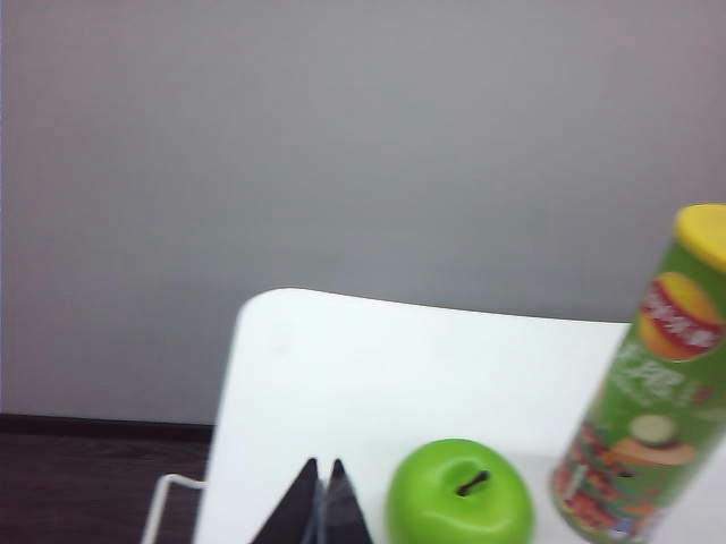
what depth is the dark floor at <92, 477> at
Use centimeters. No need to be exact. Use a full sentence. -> The z-distance from the camera to the dark floor at <92, 477> is 107 cm.
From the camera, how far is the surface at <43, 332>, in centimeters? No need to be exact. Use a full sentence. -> Seen from the camera, the surface at <43, 332> lies at a depth of 95 cm.
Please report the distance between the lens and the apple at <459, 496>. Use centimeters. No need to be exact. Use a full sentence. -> Along the camera's viewing axis, the apple at <459, 496> is 26 cm out.
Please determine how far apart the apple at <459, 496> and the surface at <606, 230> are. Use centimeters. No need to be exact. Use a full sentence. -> The segment joining the apple at <459, 496> and the surface at <606, 230> has a length of 71 cm.
